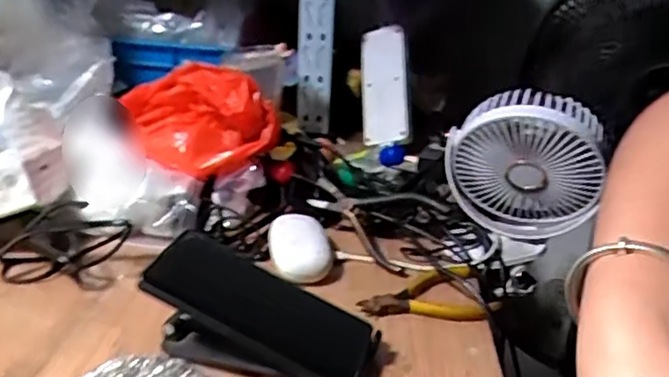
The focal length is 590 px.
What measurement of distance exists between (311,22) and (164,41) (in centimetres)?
26.9

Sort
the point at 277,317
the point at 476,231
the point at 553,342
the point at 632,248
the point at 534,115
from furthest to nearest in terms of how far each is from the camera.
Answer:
the point at 553,342
the point at 476,231
the point at 534,115
the point at 277,317
the point at 632,248

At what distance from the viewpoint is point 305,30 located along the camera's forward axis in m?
0.882

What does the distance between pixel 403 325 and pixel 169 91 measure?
0.371 metres

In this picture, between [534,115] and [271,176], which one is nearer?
[534,115]

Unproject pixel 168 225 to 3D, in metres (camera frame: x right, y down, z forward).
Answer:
(-0.168, 0.037, 0.598)

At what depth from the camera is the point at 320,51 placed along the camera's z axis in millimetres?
883

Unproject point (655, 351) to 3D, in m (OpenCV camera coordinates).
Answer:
(0.101, 0.051, 0.186)

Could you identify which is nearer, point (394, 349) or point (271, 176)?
point (394, 349)

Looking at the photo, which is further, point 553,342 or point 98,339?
point 553,342

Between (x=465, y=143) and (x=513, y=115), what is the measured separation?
0.062m

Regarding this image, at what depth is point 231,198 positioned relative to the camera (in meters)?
0.662

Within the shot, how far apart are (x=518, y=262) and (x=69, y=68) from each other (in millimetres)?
648

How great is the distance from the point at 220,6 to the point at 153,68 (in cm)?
15.4

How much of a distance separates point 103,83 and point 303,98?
308mm

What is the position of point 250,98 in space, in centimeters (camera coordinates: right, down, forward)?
(-9.1, -9.8, 64.0)

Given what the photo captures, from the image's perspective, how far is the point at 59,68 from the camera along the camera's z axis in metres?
0.829

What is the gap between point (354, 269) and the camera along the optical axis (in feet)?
1.912

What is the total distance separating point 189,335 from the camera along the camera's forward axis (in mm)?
444

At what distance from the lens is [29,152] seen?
54.2 cm

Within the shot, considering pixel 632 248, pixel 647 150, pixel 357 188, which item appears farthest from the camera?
pixel 357 188

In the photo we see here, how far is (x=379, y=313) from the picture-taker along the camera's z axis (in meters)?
0.507

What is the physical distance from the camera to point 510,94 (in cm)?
59.4
